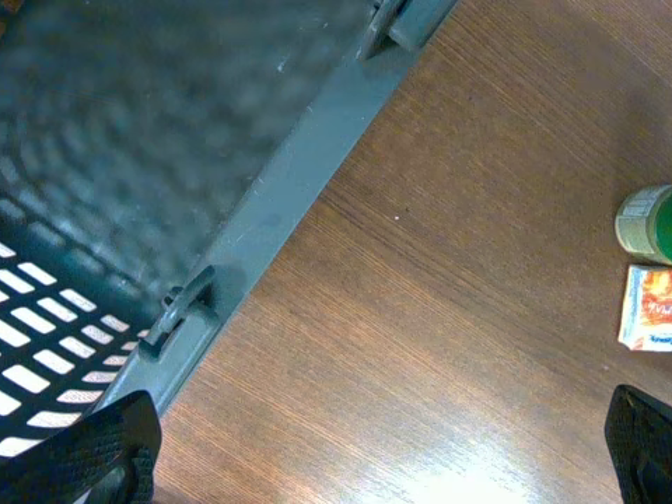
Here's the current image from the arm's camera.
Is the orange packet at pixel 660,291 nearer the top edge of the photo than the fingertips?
yes

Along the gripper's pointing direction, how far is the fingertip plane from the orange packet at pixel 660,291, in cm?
27.5

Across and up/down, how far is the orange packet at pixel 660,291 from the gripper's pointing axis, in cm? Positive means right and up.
[24.3, -13.6]

